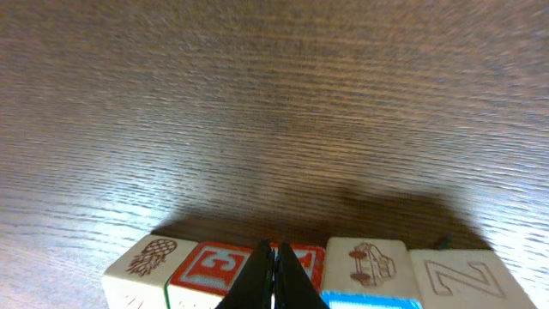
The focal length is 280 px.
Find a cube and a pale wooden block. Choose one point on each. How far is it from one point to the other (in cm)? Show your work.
Cube: at (369, 278), depth: about 9.0 cm
Pale wooden block: at (466, 280), depth: about 8.9 cm
Difference across the image: about 3.1 cm
Depth difference = 9.0 - 8.9 = 0.1 cm
Distance = sqrt(difference across the image^2 + depth difference^2) = sqrt(3.1^2 + 0.1^2) = 3.1 cm
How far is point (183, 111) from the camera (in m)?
0.12
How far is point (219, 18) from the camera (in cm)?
10.0
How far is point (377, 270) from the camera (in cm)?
9.3
